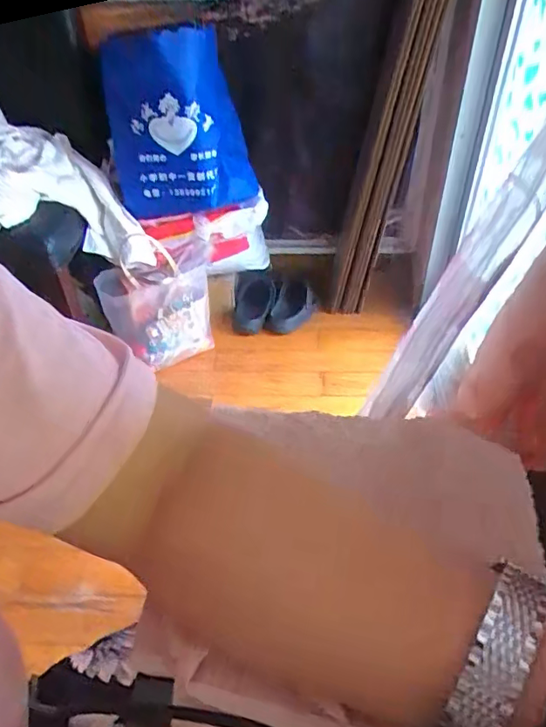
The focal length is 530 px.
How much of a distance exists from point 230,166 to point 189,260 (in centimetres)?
25.4

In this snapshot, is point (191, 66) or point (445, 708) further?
point (191, 66)

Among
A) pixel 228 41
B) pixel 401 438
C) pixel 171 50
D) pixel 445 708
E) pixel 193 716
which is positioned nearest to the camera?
pixel 445 708

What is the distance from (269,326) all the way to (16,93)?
910 mm

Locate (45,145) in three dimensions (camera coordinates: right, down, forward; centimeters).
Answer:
(-52.8, -50.7, 123.7)

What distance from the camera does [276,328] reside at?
1.593 m

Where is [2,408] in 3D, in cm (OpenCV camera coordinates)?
(-10.3, 1.7, 20.2)

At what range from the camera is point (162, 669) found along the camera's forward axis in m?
0.251

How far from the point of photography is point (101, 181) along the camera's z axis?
1.314 metres

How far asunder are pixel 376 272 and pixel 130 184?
0.898m

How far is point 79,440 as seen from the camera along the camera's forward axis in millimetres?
217

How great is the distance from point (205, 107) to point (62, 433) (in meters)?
1.160

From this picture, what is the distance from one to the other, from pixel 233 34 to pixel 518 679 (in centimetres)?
157.6

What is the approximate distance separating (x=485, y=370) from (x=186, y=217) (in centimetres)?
91.5

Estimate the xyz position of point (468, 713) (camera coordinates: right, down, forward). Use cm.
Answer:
(6.9, 12.3, 18.7)

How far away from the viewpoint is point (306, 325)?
1.580 meters

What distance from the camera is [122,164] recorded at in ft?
4.275

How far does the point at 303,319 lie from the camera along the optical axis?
1.600 m

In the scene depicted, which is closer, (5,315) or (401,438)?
(5,315)

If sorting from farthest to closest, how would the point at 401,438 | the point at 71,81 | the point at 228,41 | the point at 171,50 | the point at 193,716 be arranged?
the point at 228,41, the point at 71,81, the point at 171,50, the point at 401,438, the point at 193,716

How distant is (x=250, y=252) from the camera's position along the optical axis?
1.506 m

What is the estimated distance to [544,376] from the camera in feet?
1.735

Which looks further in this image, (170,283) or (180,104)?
(170,283)
